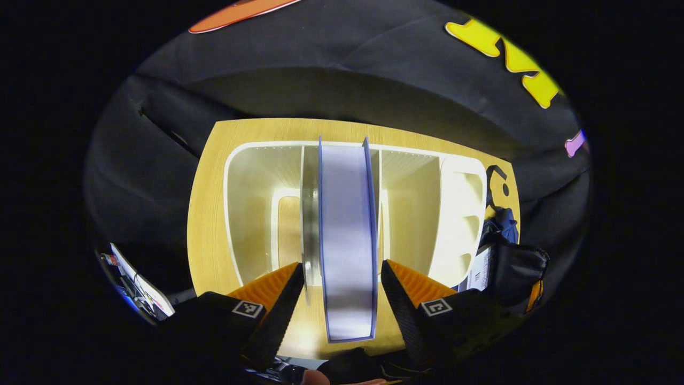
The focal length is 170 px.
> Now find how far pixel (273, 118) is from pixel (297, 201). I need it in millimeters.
Roughly 236 millimeters
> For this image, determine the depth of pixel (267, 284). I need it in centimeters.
Roughly 10.1 centimeters
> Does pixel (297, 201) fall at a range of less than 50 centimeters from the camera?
Yes
